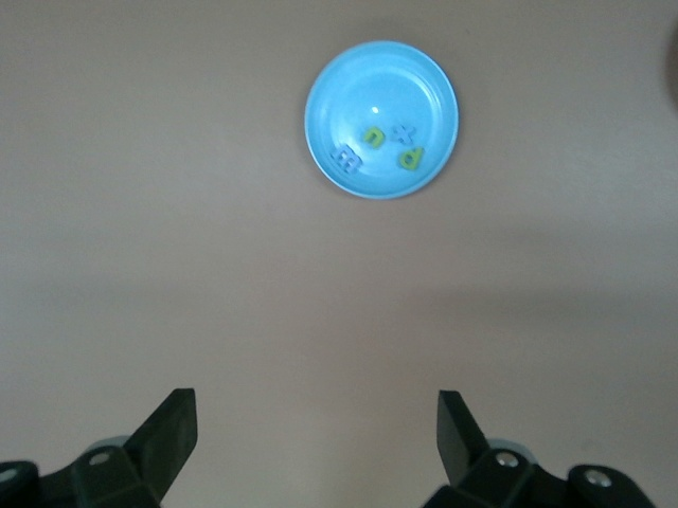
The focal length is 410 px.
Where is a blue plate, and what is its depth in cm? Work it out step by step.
Pixel: (382, 111)
Opposite edges: (381, 41), (381, 198)
Apparent size = 198 − 41 = 157 px
Actual size ≈ 20.0 cm
Depth = focal length × actual size ÷ apparent size = 410 × 20.0 ÷ 157 = 52.2 cm
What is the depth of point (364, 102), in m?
0.554
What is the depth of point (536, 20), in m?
0.520
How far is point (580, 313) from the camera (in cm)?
56.9
